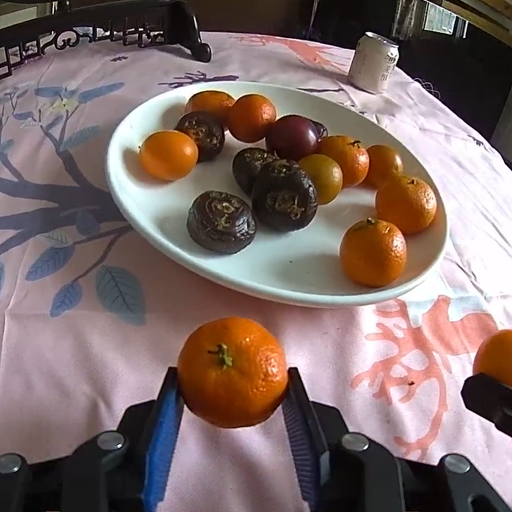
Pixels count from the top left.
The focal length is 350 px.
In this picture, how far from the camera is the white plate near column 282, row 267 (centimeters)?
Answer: The depth is 20.2 cm.
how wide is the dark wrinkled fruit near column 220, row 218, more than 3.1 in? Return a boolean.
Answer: false
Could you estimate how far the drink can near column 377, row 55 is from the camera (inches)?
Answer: It's about 15.0 in away.
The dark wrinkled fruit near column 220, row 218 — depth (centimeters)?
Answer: The dark wrinkled fruit near column 220, row 218 sits about 18.8 cm away.
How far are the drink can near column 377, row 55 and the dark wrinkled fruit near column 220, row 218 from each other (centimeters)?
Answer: Somewhere around 40.9 cm.
